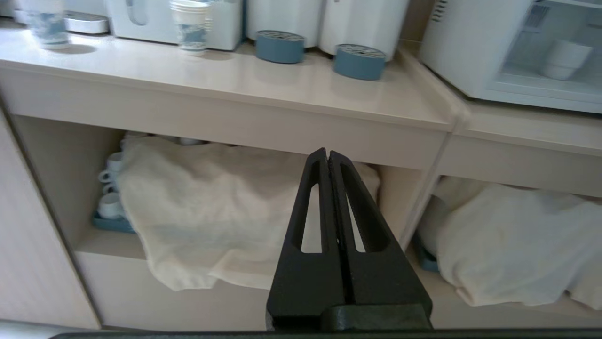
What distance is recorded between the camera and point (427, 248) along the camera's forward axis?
0.92 metres

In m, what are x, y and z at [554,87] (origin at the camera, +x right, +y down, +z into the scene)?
(0.539, -0.180, 0.660)

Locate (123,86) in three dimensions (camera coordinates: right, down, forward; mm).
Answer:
(-311, -147, 532)

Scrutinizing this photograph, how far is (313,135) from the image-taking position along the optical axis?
1.876 feet

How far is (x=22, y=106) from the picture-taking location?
1.863ft

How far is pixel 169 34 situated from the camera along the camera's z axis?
0.71 metres

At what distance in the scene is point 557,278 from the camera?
843mm

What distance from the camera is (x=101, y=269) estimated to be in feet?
2.73

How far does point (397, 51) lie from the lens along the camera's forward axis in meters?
0.91

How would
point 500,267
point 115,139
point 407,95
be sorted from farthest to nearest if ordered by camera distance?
point 115,139 → point 500,267 → point 407,95

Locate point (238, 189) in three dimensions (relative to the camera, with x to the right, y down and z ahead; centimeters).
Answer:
(-16.6, 4.6, 79.3)

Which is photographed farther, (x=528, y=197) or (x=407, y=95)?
(x=528, y=197)

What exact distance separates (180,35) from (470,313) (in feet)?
3.38

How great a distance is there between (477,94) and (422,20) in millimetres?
567

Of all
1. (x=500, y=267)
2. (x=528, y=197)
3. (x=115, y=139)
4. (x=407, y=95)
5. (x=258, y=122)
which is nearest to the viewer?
(x=258, y=122)

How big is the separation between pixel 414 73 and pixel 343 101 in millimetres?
283

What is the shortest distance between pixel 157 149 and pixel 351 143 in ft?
1.84

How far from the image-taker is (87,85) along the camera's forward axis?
535 millimetres

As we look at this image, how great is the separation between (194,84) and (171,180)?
0.37m

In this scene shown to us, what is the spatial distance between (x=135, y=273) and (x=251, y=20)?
74.4cm

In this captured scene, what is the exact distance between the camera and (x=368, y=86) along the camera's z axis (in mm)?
659

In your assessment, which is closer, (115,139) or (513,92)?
(513,92)

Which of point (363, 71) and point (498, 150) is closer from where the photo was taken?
point (498, 150)
